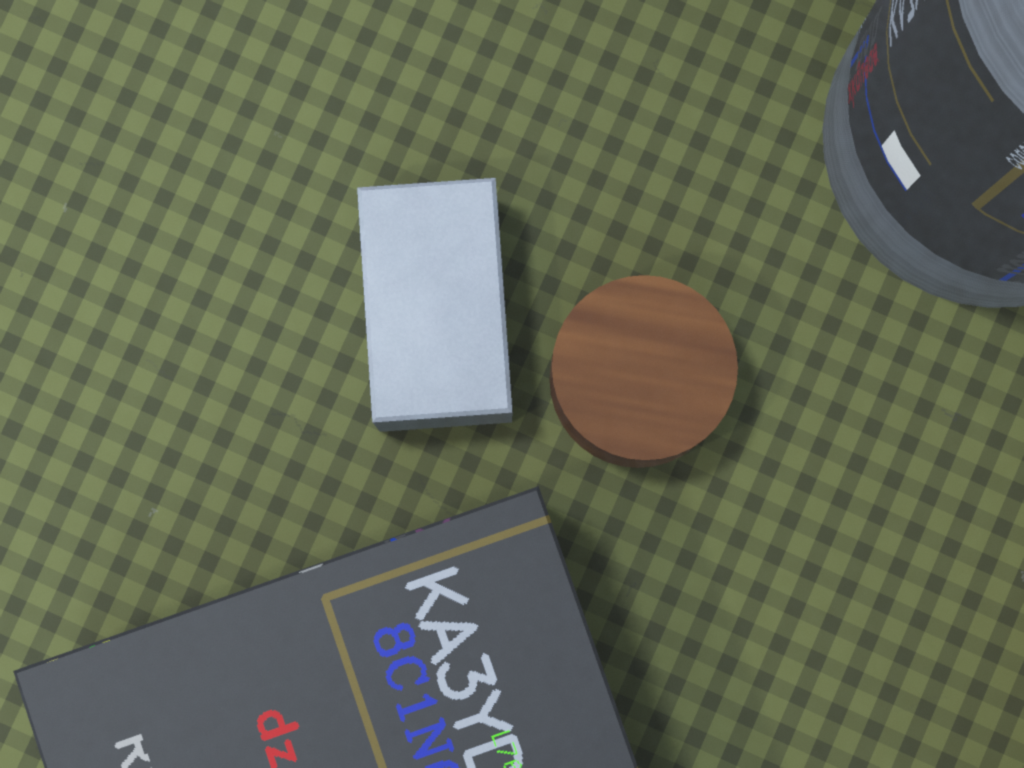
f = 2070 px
<question>Distance of the cylinder @ (642, 371) relative to the block @ (434, 305), in inches? Just the number.</question>
<answer>2.1</answer>
<question>What distance is the block @ (434, 305) from the camera at, in inches? Just the number.</question>
<answer>19.5</answer>
<question>Please tell me the depth of the cylinder @ (642, 371) as seen from the camera. Report lengths in inches. Just the number.</question>
<answer>19.5</answer>
<question>How far does the spot at (508, 766) lie from the point of view of this shot, in inches? Just the number.</question>
<answer>17.8</answer>
<question>Report the depth value at the spot at (411, 686). Report lengths in inches. Just the number.</question>
<answer>17.9</answer>
<question>Give me the depth of the spot at (711, 98). Report lengths in inches. Just the number.</question>
<answer>20.9</answer>
